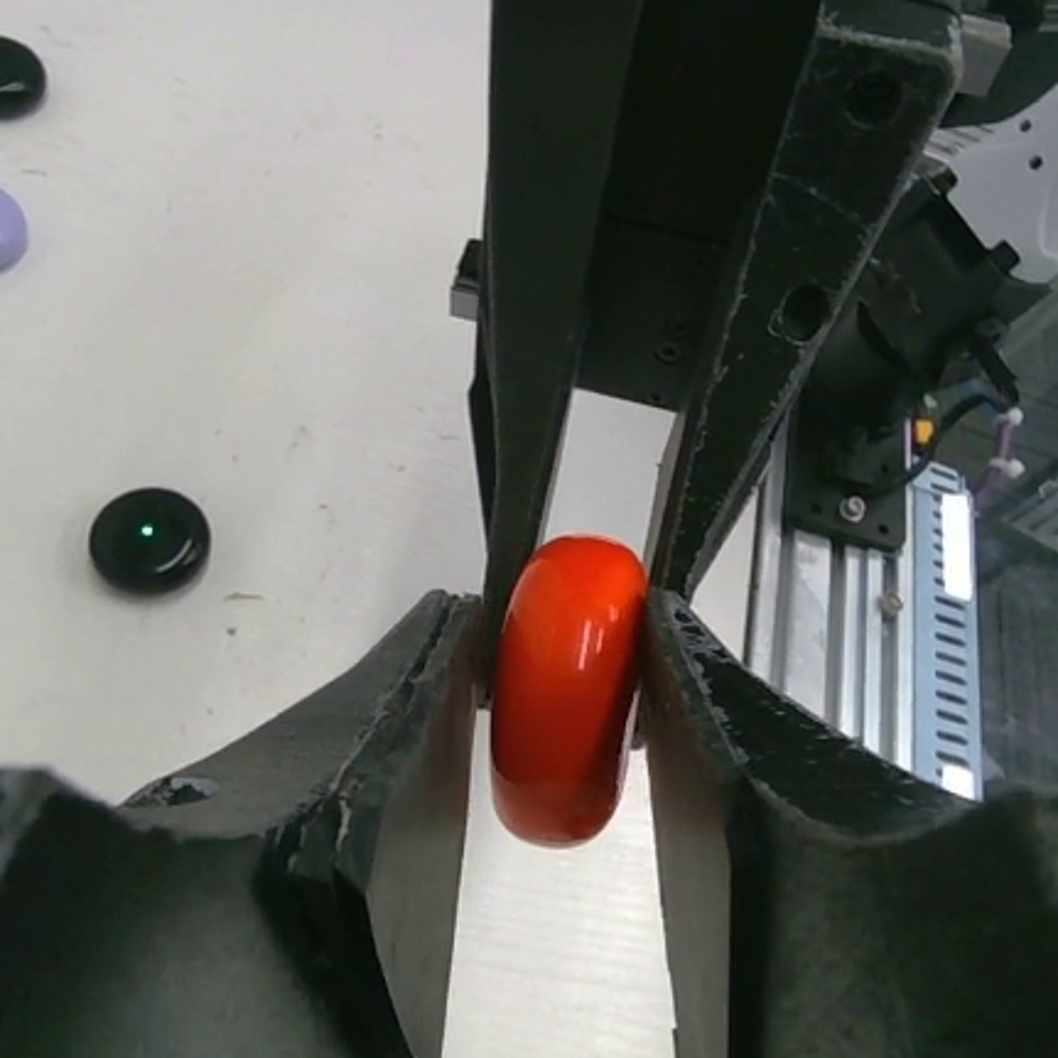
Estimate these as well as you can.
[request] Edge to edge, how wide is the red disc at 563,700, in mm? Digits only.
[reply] 19
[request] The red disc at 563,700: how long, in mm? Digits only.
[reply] 44
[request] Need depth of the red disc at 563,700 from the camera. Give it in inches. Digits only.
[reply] 5.1
